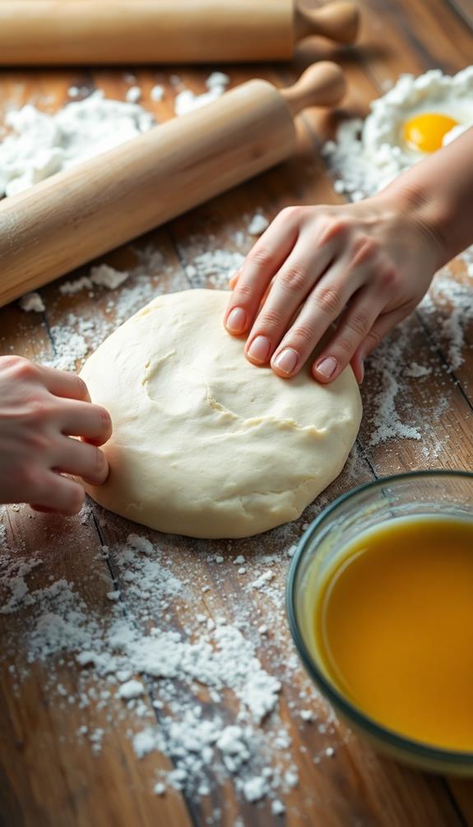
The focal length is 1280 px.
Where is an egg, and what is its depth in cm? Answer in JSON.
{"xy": [428, 131], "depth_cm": 113.0}
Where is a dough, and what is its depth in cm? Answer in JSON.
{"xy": [212, 424], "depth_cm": 88.4}
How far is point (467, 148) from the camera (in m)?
0.987
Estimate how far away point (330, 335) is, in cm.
94.0
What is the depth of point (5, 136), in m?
1.151
